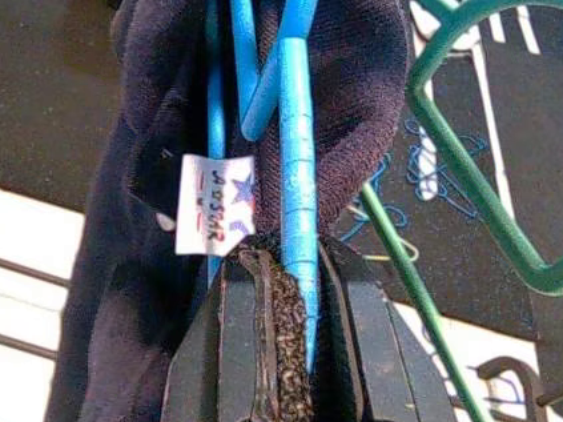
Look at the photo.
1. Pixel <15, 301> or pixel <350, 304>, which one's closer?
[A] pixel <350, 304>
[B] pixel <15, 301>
A
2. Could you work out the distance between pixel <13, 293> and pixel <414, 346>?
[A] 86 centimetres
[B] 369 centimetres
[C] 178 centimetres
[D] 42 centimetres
A
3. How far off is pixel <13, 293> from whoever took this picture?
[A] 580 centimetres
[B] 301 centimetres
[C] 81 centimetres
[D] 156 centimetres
C
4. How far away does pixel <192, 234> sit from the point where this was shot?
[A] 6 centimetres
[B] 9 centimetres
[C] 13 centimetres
C
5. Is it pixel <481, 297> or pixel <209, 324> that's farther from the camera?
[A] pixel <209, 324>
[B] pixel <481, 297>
B
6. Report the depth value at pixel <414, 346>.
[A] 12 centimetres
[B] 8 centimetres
B
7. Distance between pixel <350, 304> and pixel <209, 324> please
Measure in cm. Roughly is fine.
2 centimetres
